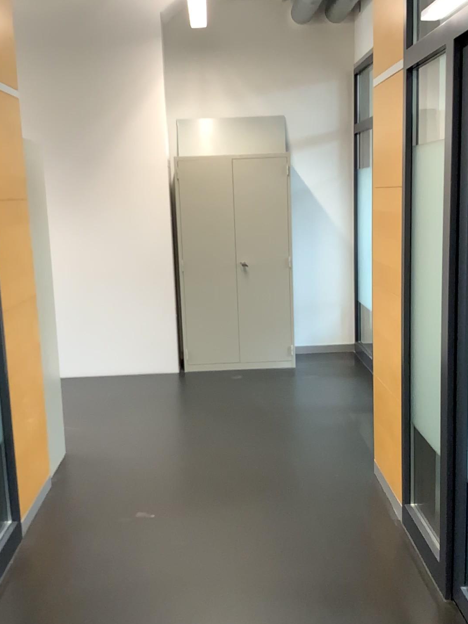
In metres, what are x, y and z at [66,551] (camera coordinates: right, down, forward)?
(-0.75, 1.08, 3.17)

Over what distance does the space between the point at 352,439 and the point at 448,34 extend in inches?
109

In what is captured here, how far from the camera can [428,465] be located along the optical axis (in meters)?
3.02

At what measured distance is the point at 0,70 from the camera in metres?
3.12

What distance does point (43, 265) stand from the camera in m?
4.02

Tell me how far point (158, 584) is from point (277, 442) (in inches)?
67.9

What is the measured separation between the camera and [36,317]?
12.6 ft

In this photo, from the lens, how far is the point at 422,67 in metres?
2.94

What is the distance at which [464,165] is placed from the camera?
236cm

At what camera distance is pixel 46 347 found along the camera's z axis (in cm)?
401

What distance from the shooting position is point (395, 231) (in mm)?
3197

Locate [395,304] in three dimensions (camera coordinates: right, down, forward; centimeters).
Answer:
(76, -4, 329)

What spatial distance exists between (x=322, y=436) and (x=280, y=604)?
1931 mm

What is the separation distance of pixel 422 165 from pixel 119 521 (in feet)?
7.16

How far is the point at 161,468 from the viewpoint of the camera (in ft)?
13.5

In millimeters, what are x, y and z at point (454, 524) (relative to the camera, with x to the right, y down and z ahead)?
(823, 794, 2630)
